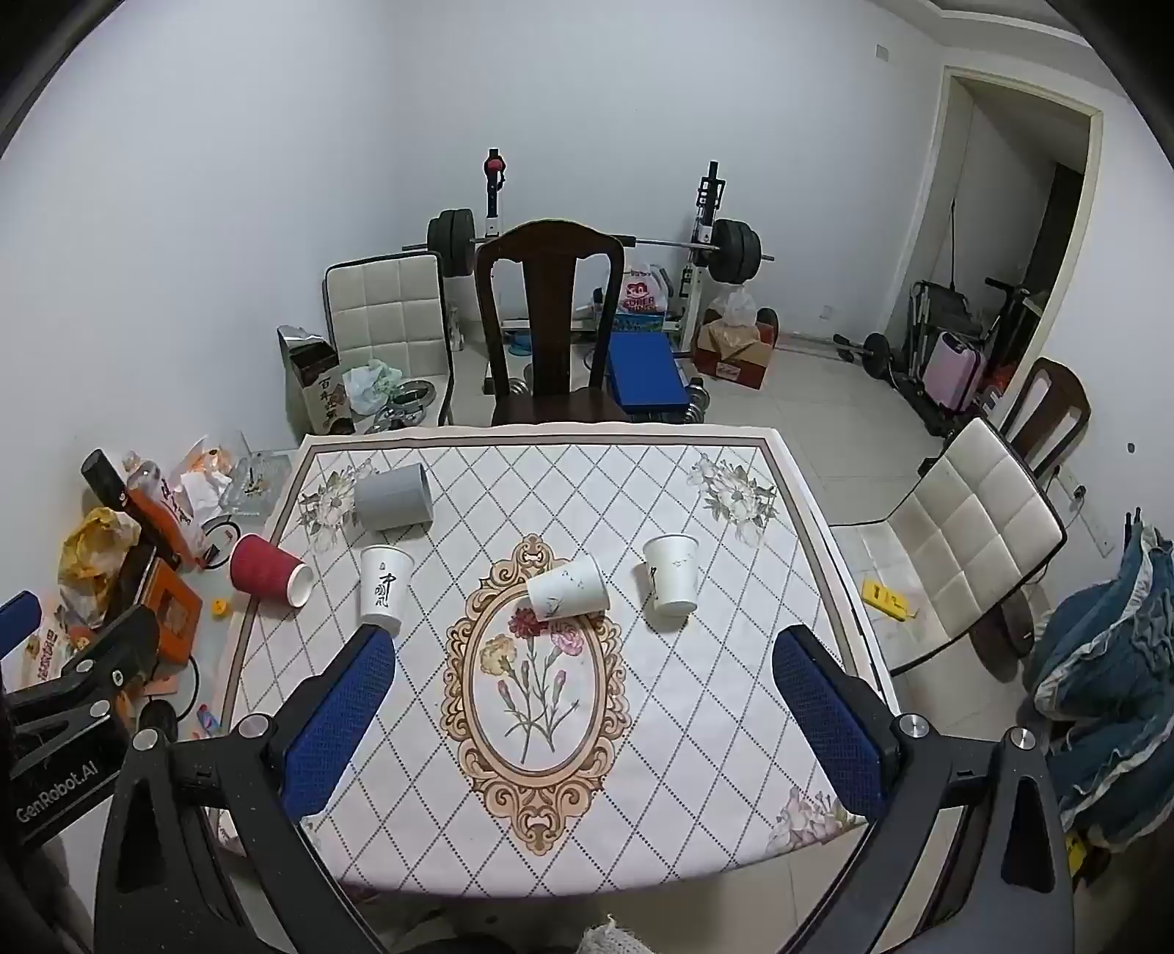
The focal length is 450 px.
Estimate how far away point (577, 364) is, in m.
2.100
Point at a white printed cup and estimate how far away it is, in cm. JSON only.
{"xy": [385, 568], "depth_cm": 51.6}
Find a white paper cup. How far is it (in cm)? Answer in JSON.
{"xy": [670, 558], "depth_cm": 55.1}
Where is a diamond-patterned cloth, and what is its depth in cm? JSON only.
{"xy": [703, 780], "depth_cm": 42.0}
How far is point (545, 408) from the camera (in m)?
1.393
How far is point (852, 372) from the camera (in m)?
2.560
